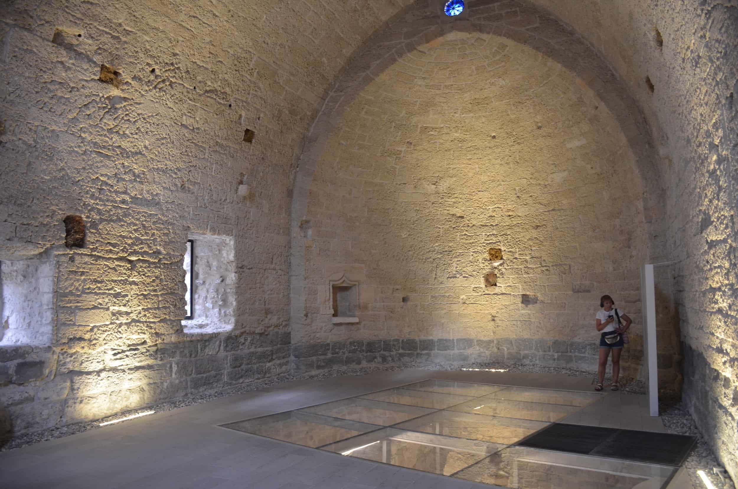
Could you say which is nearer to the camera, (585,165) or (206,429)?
(206,429)

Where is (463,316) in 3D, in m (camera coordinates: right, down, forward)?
(1.55, 1.17, 8.69)

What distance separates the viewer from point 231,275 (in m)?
6.77

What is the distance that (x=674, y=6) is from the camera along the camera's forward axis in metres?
3.48

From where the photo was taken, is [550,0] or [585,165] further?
[585,165]

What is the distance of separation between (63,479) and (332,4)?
5848 millimetres

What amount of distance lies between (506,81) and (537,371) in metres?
4.30

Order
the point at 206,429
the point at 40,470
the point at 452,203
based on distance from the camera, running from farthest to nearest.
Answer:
the point at 452,203
the point at 206,429
the point at 40,470

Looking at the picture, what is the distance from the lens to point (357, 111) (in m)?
8.06

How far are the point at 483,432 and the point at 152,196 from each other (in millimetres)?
4049

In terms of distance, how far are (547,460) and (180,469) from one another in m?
2.43

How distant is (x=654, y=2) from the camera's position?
3893 millimetres

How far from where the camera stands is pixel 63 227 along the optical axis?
4.77 meters

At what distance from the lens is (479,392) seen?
622 centimetres

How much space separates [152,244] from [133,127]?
1.22 meters

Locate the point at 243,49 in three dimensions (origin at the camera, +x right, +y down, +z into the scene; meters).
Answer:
(-1.49, -2.30, 6.30)

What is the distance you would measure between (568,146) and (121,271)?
618cm

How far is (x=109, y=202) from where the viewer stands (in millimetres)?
5207

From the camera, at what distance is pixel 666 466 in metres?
3.39

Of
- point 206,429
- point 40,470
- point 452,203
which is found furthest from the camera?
point 452,203

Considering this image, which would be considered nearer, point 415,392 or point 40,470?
point 40,470

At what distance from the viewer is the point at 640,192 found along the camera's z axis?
6812 mm

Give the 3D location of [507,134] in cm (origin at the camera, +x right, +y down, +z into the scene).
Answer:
(215, -170, 827)
